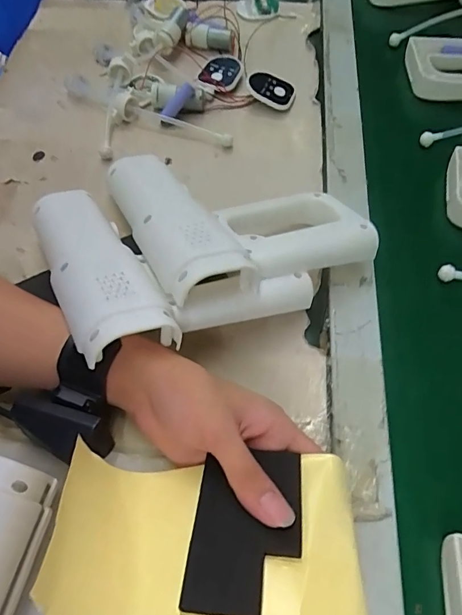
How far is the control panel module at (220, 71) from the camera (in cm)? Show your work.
Edges: (198, 74), (243, 74)
Actual size ≈ 5.4 cm
Apparent size = 243 - 198 = 45 px
Focal length ≈ 440 px
Distance = focal length * actual size / apparent size = 440 * 5.4 / 45 = 52.8 cm
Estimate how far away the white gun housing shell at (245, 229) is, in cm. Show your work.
Edges: (153, 274), (370, 221)
Actual size ≈ 20.3 cm
Apparent size = sqrt((370 - 153)^2 + (274 - 221)^2) = 223 px
Distance = focal length * actual size / apparent size = 440 * 20.3 / 223 = 40.1 cm
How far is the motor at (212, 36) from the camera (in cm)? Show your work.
Edges: (184, 34), (234, 40)
Actual size ≈ 6.5 cm
Apparent size = sqrt((234 - 184)^2 + (40 - 34)^2) = 50 px
Distance = focal length * actual size / apparent size = 440 * 6.5 / 50 = 57.2 cm
